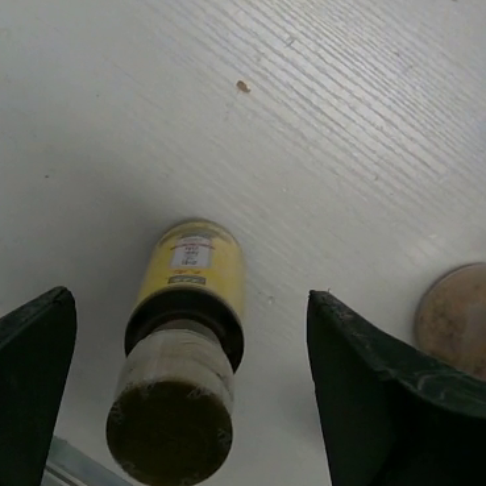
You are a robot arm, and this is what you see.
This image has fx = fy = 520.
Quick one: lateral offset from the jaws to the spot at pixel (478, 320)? Right: 4.8 inches.
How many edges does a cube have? Twelve edges
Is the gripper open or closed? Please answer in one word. Open
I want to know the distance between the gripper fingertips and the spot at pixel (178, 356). Roughly 1.3 inches.
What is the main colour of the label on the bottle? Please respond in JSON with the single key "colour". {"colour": "yellow"}
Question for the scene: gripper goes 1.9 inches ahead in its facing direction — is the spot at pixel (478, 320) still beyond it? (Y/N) N.
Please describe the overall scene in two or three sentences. A small bottle with a yellow label stands on a pale surface with a faint grain, between the two dark fingers of a gripper. A round brown object is partly visible at the right edge, and part of a grey strip appears at the lower left.
